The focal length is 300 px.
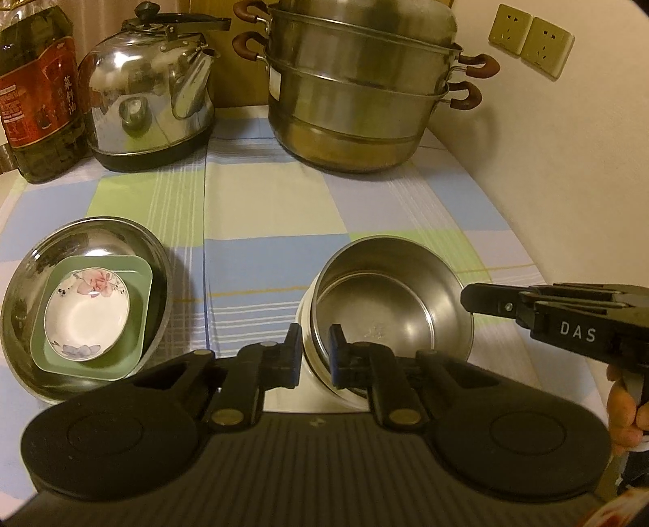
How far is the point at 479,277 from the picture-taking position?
0.354 meters

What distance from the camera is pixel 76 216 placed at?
1.034ft

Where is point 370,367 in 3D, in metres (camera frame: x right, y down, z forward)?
(0.017, 0.035, 0.091)

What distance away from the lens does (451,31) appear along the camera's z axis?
0.954ft

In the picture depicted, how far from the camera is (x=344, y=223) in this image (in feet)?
1.229

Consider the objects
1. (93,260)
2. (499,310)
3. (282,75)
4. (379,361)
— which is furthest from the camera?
(282,75)

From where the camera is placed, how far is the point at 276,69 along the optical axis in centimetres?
35.4

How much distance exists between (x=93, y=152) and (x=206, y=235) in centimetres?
26.4

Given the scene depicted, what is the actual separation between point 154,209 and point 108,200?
8.1 cm

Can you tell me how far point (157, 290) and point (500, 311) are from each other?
0.283 meters

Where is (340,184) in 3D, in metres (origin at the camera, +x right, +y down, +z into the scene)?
(0.032, -0.104, 0.423)

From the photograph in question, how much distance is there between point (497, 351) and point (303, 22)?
448 millimetres

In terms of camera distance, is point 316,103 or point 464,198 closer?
point 316,103

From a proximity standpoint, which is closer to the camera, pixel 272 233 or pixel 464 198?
pixel 272 233

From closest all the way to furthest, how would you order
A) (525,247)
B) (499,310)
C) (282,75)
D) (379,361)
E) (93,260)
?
1. (379,361)
2. (499,310)
3. (93,260)
4. (282,75)
5. (525,247)

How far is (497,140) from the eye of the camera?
0.439m

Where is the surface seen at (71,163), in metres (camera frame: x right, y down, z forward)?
(-0.415, -0.157, 0.366)

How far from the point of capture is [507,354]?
28.8 centimetres

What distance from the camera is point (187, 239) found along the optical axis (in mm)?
328

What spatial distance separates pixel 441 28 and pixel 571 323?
37.2 centimetres

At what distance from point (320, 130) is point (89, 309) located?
0.353 metres

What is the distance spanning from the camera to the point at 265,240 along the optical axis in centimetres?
34.0

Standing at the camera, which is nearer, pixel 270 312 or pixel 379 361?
pixel 379 361
